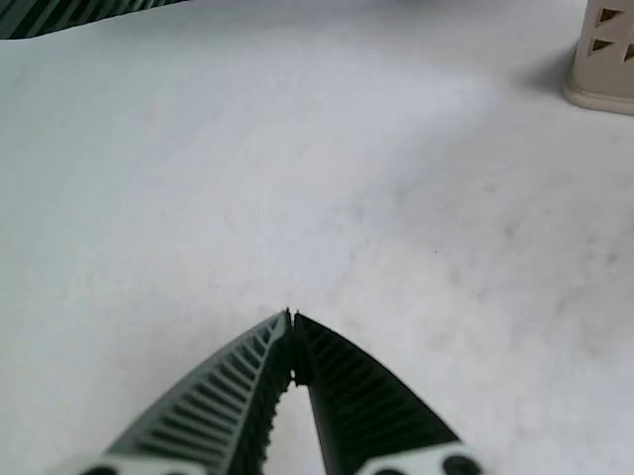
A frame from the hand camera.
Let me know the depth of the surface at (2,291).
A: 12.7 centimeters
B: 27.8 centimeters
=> B
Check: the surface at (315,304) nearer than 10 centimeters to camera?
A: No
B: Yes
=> A
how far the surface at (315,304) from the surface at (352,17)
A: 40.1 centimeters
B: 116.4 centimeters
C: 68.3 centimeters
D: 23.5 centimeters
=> D
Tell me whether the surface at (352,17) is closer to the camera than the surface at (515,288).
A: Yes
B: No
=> B
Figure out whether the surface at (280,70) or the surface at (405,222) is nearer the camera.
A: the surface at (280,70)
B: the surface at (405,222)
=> B
